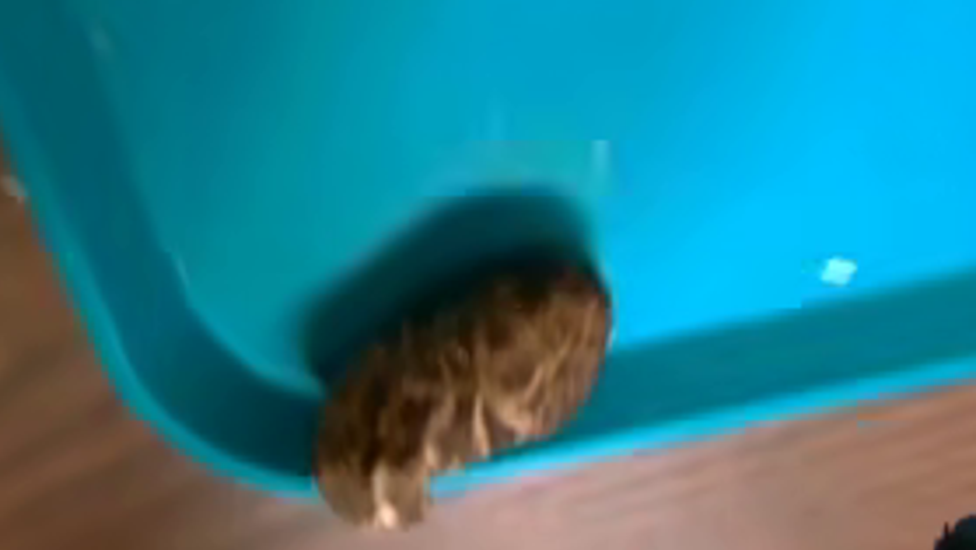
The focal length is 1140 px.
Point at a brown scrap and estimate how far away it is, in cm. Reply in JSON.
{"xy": [463, 383], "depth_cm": 19.7}
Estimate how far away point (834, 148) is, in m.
0.212
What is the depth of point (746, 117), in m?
0.208
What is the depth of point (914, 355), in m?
0.221
